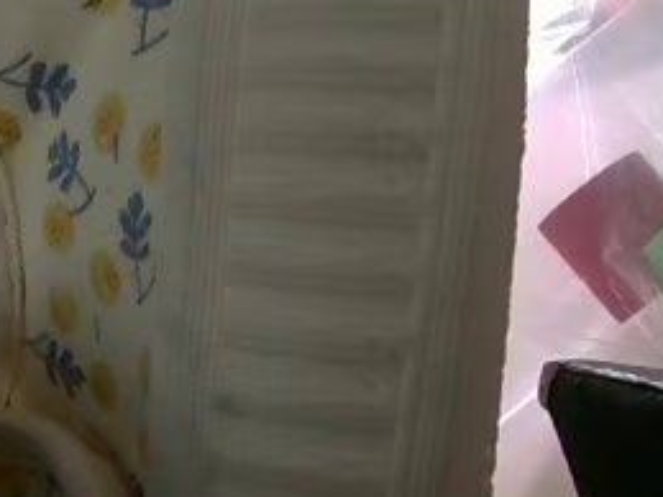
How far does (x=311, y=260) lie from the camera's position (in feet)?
0.318

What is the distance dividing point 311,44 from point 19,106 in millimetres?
57

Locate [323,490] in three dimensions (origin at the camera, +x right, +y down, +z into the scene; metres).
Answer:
(-0.001, 0.023, 0.095)

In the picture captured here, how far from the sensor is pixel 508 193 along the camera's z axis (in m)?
0.098

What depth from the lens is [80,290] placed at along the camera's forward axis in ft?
0.412

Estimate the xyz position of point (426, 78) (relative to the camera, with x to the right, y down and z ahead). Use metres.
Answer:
(0.008, -0.015, 0.096)

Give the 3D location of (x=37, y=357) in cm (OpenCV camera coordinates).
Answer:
(-4.0, 1.5, 13.5)

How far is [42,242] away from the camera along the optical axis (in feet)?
0.437

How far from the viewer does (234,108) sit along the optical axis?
10.1 centimetres

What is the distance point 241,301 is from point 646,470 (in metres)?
0.039

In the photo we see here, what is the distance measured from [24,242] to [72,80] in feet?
0.077

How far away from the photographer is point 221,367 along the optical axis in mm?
101

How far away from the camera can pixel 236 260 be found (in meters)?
0.099

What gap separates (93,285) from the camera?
123 millimetres

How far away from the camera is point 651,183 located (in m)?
0.366
